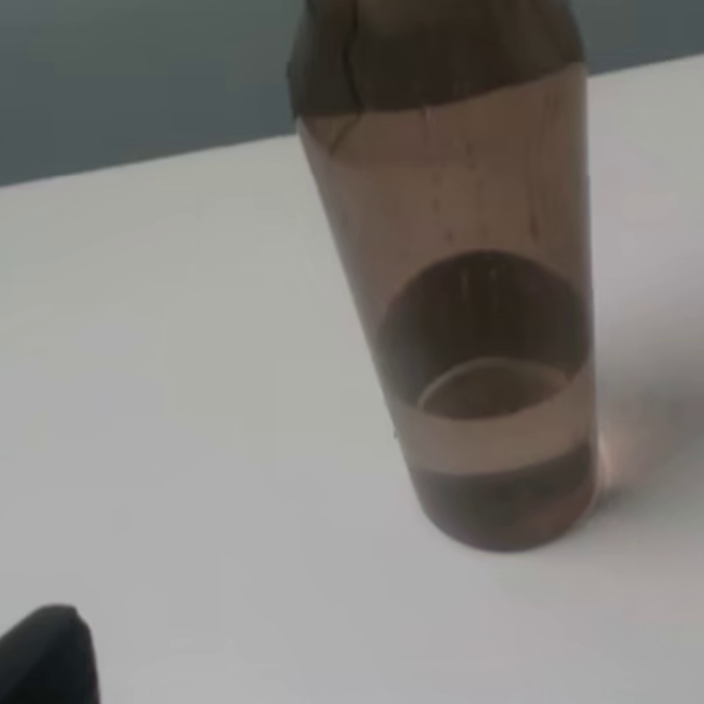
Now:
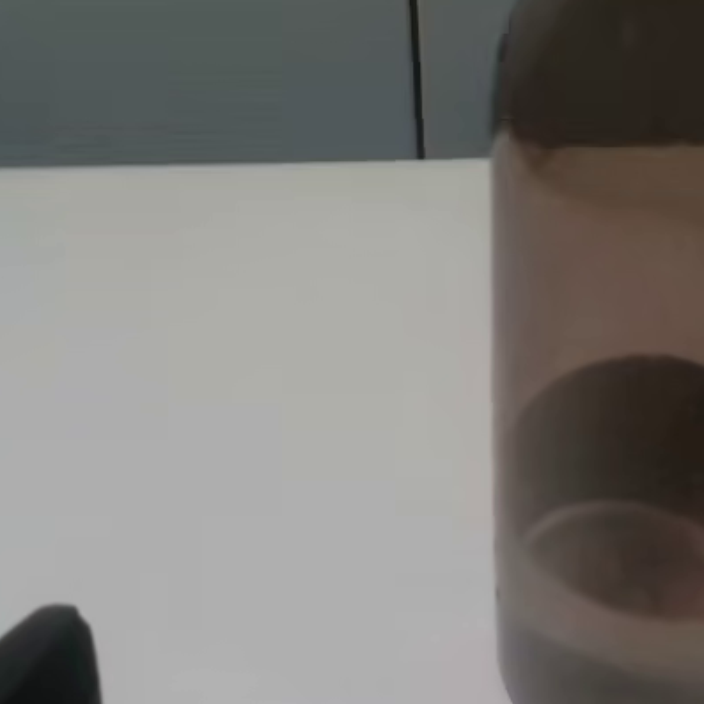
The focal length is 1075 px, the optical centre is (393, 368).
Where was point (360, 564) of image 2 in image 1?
[329, 450]
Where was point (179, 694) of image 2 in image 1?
[208, 554]
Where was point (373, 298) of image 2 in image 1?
[323, 253]
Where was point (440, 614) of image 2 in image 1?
[389, 475]
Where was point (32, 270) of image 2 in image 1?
[56, 270]
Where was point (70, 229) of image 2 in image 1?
[80, 233]
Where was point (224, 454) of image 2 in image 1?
[221, 387]
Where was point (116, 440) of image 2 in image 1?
[139, 388]
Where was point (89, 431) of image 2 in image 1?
[118, 385]
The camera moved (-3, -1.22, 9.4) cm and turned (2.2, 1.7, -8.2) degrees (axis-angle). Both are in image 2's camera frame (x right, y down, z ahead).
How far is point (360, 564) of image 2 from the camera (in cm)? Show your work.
In image 1: (329, 450)
Lens distortion: small
With the camera's turn undone = (329, 450) rotated by (-2.2, -1.7, 8.2) degrees = (283, 479)
Shift in y = 479 − 564 = -85 px
Pixels from centre = 479 − 368 = 111 px
Depth = (focal length × move down − pixels from centre × move ahead) ÷ shift = (1075 × (-1.22) − 111 × 9.4) ÷ (-85) = (-1311.5 − 1043.4) ÷ (-85) = -2354.9 ÷ (-85) = 27.7 cm
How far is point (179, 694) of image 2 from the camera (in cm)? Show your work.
In image 1: (208, 554)
Lens distortion: small
With the camera's turn undone = (208, 554) rotated by (-2.2, -1.7, 8.2) degrees = (146, 567)
Shift in y = 567 − 694 = -127 px
Pixels from centre = 567 − 368 = 199 px
Depth = (focal length × move down − pixels from centre × move ahead) ÷ shift = (1075 × (-1.22) − 199 × 9.4) ÷ (-127) = (-1311.5 − 1870.6) ÷ (-127) = -3182.1 ÷ (-127) = 25.1 cm
